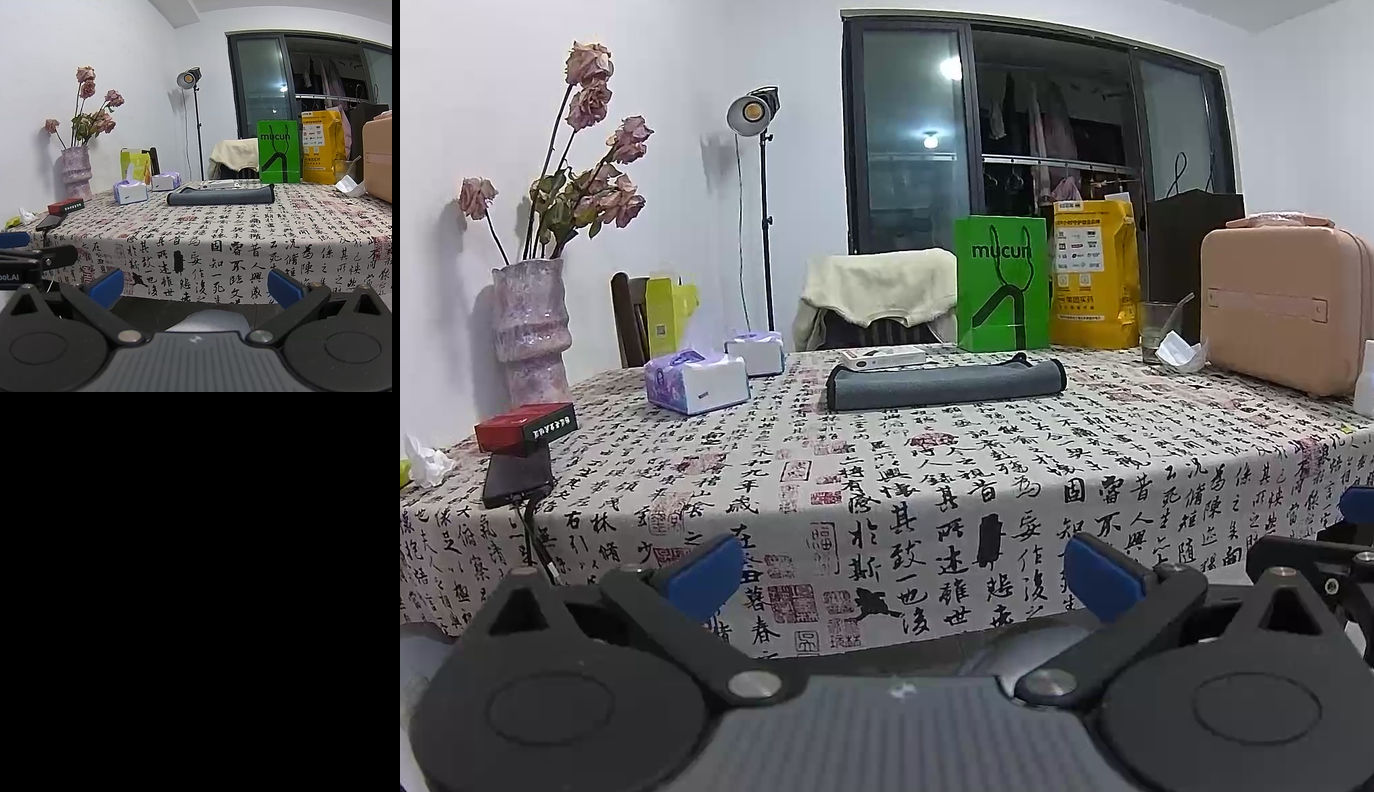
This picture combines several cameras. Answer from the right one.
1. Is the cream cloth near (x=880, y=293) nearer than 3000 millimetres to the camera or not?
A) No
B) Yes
B
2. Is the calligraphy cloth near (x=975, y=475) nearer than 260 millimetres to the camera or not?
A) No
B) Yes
A
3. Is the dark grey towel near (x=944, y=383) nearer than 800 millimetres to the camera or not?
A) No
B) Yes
B
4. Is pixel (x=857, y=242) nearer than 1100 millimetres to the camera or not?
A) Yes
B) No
B
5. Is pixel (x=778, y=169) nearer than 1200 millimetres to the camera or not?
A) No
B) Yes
A
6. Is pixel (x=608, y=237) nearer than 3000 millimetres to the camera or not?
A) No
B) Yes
B
